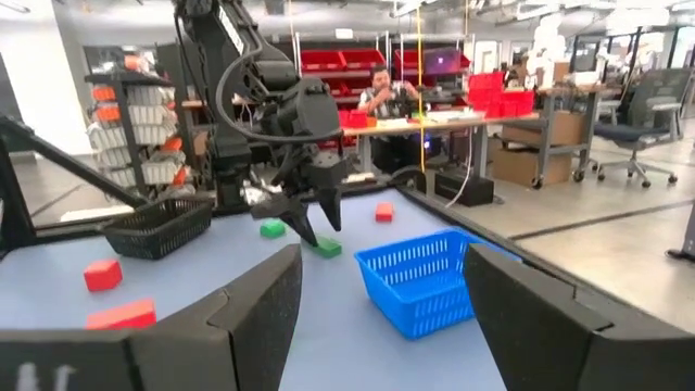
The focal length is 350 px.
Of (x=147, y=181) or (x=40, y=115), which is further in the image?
(x=40, y=115)

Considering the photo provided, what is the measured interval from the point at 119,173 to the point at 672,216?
4.13m

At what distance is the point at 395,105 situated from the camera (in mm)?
2901

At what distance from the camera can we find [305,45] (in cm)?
428.3

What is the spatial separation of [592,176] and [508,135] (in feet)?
3.45

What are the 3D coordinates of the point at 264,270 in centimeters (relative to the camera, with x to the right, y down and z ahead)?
(-2.0, 1.7, 8.3)

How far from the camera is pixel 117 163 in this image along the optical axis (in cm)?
246.6

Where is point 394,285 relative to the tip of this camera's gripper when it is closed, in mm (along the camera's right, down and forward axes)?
(45, 89, 319)

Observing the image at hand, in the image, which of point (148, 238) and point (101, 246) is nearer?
point (148, 238)

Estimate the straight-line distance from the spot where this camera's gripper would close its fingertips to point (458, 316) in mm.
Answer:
286

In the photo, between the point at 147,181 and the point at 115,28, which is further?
the point at 115,28

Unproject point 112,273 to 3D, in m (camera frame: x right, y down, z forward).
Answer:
(-0.315, 0.101, 0.461)

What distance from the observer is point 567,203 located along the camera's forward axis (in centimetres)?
300.3

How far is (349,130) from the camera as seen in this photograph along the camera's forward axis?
8.176ft

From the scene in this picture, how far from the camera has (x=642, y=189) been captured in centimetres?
328.1

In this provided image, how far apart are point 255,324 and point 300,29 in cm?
497.7

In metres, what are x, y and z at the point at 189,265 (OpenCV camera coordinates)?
(-0.233, 0.100, 0.509)

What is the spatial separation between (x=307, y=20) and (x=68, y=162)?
14.756ft

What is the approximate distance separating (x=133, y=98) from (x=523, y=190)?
3414 mm

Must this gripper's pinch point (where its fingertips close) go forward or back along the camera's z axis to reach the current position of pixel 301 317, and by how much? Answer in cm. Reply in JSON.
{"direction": "forward", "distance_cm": 27.5}

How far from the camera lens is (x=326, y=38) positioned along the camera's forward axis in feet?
14.14

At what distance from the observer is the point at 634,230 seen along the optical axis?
8.025 ft

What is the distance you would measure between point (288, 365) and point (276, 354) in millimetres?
267

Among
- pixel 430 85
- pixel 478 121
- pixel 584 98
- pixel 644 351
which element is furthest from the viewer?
pixel 430 85

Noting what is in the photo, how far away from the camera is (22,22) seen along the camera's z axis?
406.2 centimetres

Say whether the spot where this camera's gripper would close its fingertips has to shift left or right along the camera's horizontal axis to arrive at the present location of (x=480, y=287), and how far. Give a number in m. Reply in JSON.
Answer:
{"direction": "right", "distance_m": 0.025}

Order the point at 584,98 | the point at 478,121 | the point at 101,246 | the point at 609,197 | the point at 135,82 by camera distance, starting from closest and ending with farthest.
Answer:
1. the point at 101,246
2. the point at 135,82
3. the point at 478,121
4. the point at 609,197
5. the point at 584,98
